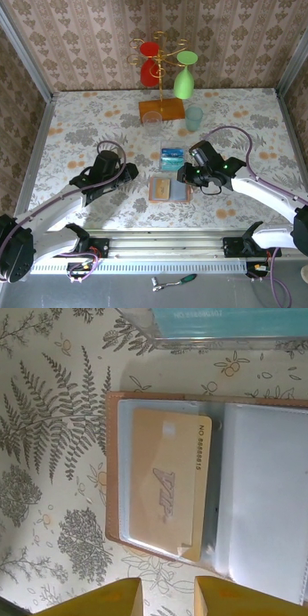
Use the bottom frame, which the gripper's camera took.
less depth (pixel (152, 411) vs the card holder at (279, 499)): card holder at (279, 499)
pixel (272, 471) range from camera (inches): 6.7
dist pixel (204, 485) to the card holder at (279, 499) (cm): 4.1
